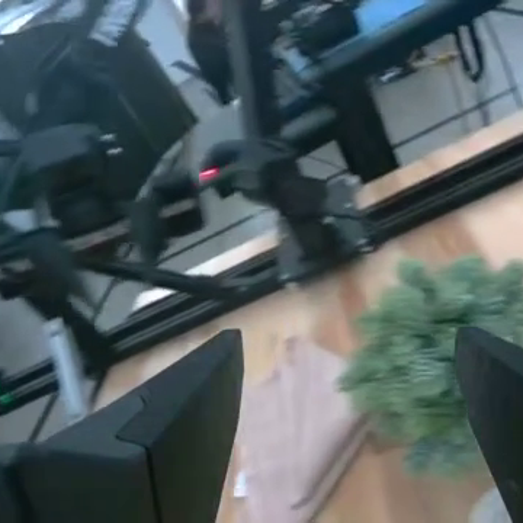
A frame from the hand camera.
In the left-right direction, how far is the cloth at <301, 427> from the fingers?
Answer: 0.015 meters left to line up with the cloth at <301, 427>.
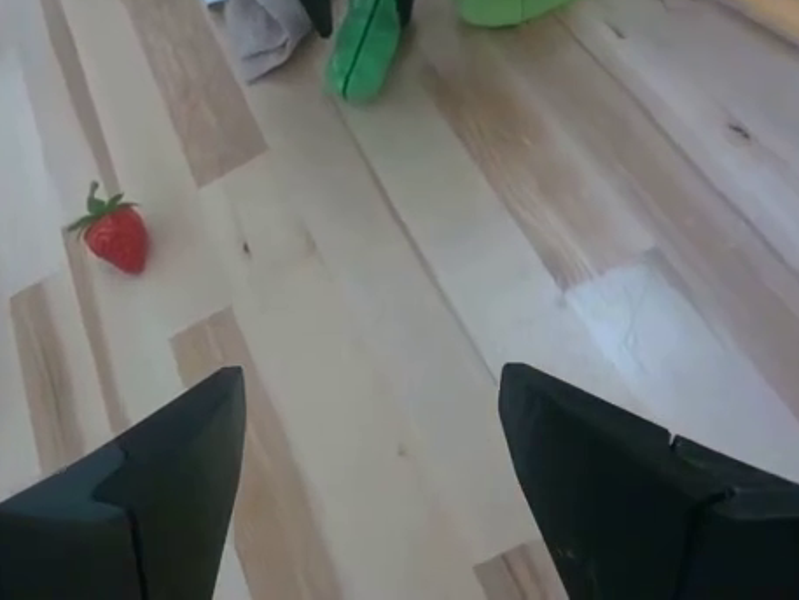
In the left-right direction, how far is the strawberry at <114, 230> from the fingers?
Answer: 0.118 meters left to line up with the strawberry at <114, 230>.
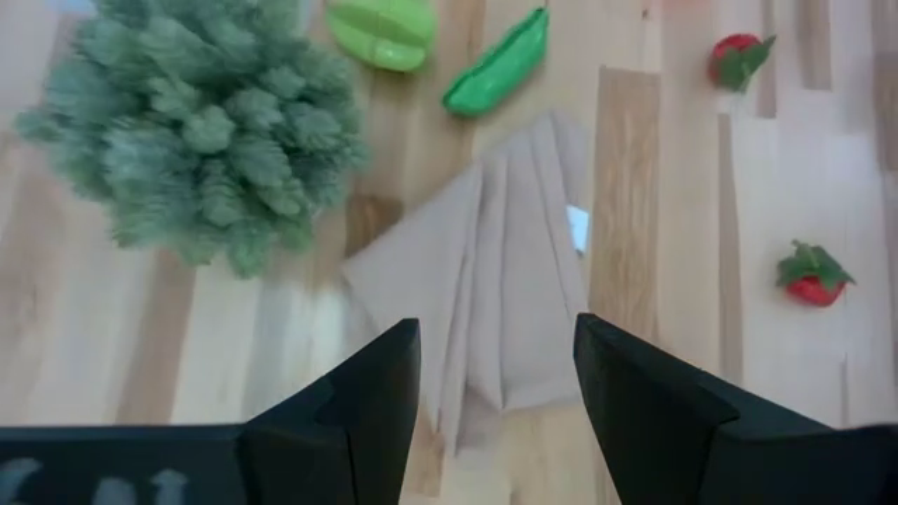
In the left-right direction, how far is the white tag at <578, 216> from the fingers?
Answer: 0.073 meters right to line up with the white tag at <578, 216>.
